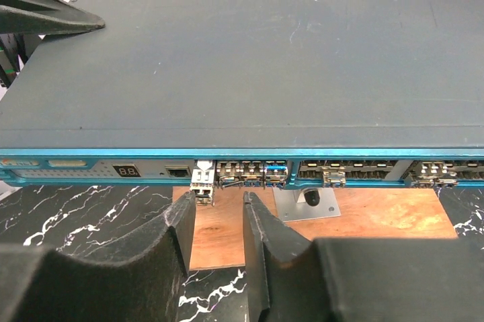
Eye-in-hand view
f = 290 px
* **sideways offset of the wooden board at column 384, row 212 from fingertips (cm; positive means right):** +25.3
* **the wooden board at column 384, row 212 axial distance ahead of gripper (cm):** 15.3
